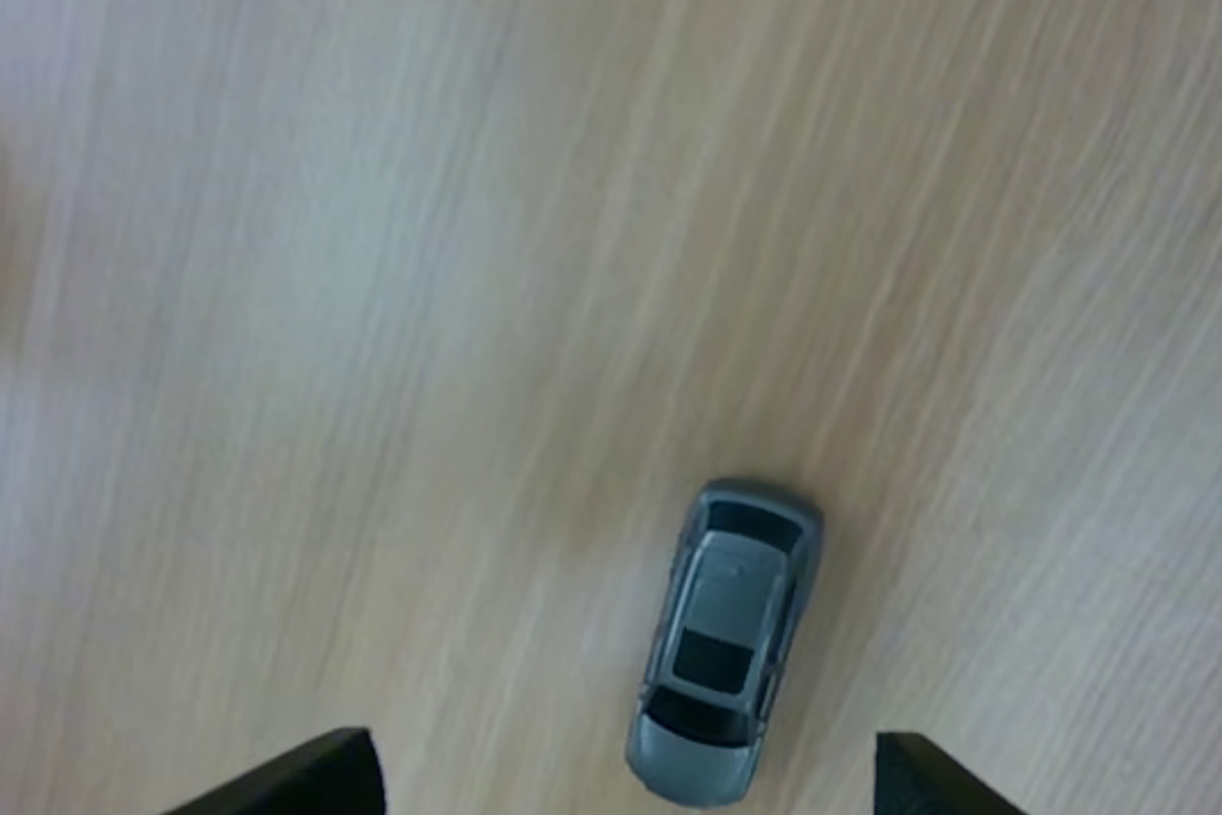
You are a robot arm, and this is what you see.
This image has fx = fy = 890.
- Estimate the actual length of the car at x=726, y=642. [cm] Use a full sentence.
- The real-world length of the car at x=726, y=642 comes to approximately 6.8cm.
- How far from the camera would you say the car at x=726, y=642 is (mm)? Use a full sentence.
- The car at x=726, y=642 appears at a camera distance of 165mm.
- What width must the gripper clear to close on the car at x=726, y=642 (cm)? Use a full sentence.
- The true width of the car at x=726, y=642 is 2.5cm.
